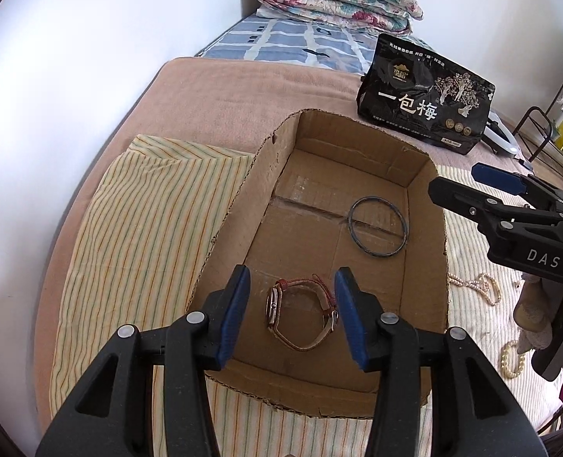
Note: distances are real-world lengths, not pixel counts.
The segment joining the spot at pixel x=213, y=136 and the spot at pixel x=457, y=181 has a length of 15 inches.
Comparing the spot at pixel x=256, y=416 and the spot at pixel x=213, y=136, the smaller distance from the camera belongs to the spot at pixel x=256, y=416.
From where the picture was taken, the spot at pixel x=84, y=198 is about 9 inches away.
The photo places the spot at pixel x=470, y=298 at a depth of 8 inches.
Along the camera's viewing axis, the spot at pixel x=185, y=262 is 8 inches out.
